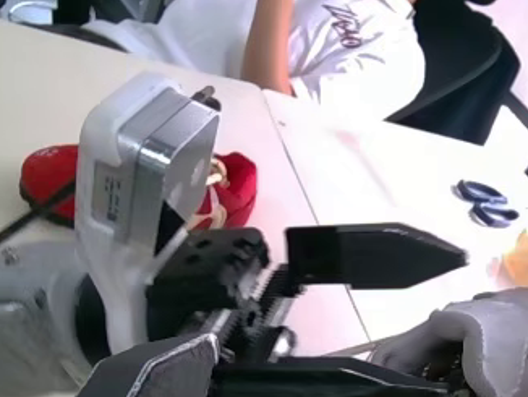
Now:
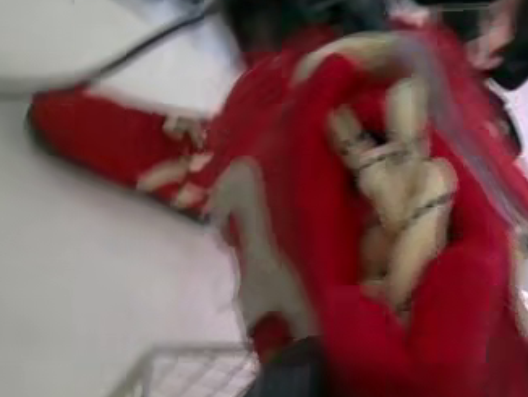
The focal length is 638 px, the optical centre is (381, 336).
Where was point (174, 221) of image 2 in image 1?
hidden
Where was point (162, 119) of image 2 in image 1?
hidden
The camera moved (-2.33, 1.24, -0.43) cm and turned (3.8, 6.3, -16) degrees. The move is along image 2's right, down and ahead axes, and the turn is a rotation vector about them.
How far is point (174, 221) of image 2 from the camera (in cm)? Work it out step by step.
In image 1: hidden, so can't triangulate
Depth by eye ≈ 47.9 cm
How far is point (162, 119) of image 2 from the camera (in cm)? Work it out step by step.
In image 1: hidden, so can't triangulate
Depth by eye ≈ 44.9 cm
